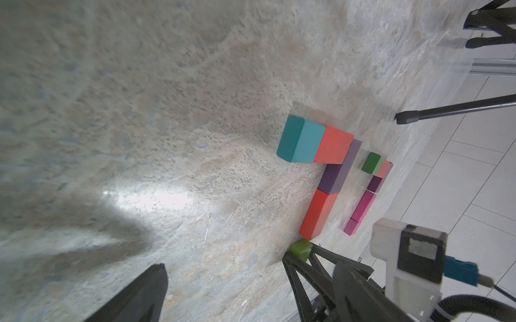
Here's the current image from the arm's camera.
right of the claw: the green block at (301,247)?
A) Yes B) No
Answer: A)
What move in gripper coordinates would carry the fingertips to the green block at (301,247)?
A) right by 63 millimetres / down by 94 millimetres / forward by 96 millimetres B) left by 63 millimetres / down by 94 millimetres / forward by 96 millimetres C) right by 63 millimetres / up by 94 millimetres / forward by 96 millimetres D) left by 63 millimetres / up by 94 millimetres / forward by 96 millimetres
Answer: A)
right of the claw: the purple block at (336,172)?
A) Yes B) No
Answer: A)
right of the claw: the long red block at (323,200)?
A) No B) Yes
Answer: B)
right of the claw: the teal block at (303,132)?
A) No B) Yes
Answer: B)
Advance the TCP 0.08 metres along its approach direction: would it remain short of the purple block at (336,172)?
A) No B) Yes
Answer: B)
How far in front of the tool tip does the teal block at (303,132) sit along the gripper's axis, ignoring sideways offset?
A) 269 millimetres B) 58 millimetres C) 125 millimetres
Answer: B)
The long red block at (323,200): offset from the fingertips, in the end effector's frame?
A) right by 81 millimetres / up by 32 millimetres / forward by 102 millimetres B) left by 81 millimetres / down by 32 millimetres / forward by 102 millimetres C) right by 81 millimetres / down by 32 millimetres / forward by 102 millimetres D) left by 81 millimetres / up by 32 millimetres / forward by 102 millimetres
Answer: C)
